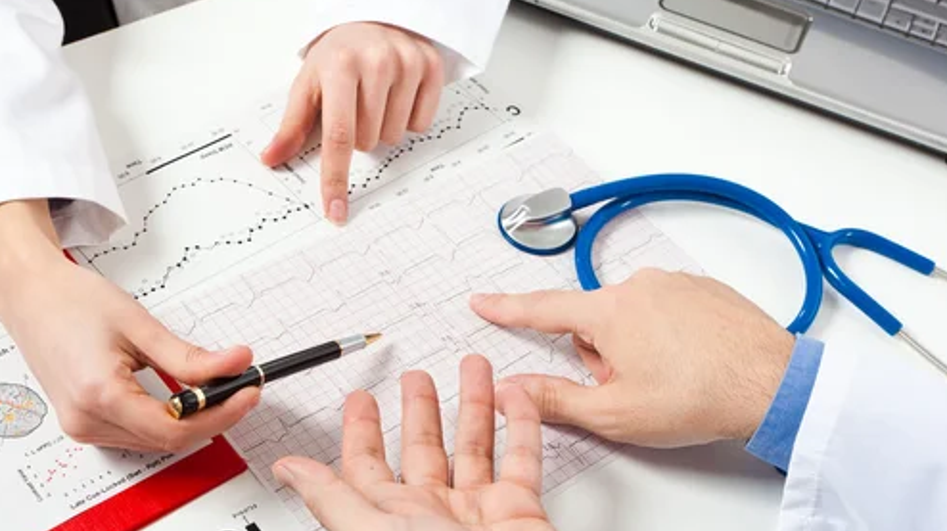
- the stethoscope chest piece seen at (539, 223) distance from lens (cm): 106.6
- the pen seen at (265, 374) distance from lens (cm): 93.8
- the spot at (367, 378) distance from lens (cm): 98.2
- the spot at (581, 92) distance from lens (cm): 117.8
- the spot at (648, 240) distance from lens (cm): 107.2
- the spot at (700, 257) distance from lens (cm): 106.7
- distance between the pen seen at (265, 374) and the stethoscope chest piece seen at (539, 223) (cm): 23.2
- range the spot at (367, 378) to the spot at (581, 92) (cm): 31.7
